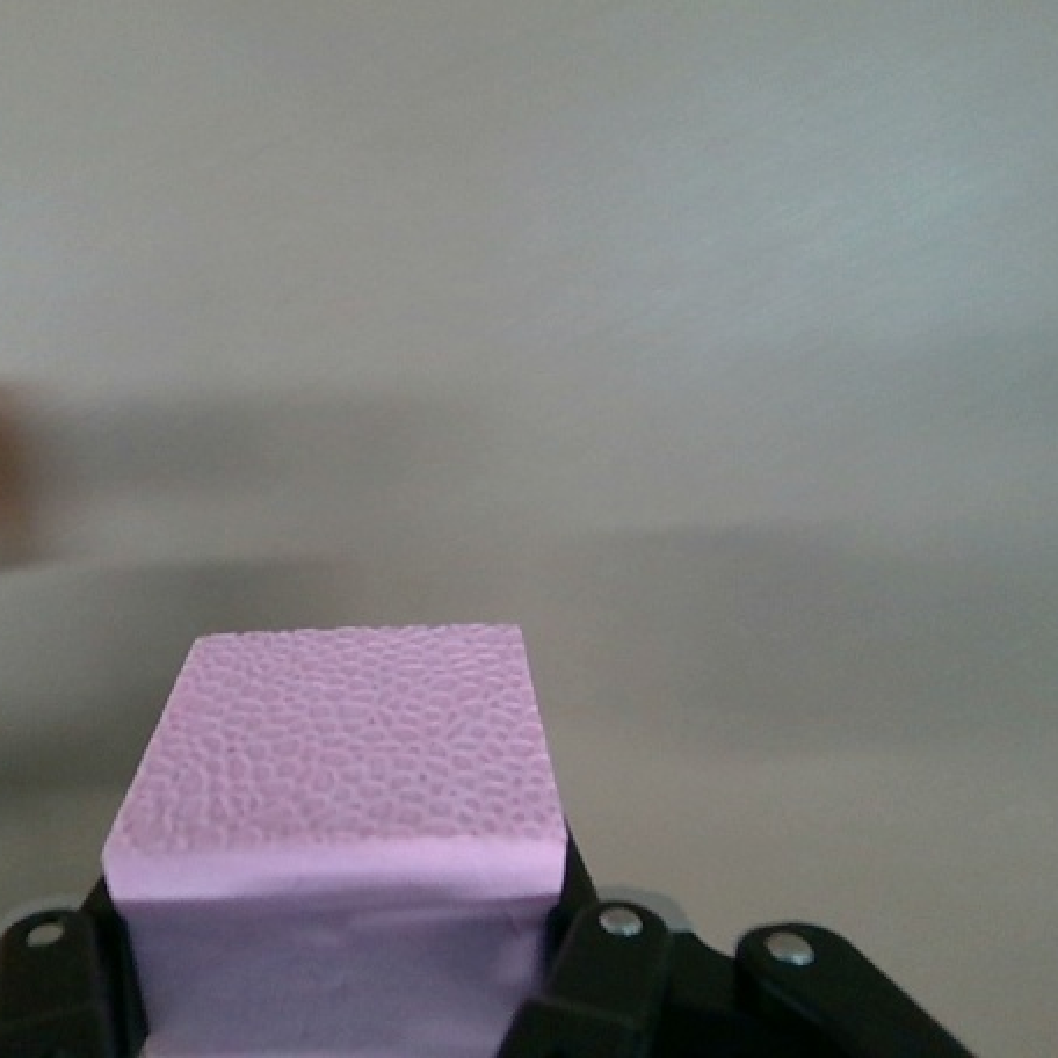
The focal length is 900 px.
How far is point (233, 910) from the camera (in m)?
0.116
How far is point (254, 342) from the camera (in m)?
0.293
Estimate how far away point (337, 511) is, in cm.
30.3
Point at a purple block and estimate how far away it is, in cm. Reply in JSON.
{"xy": [335, 850], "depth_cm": 11.5}
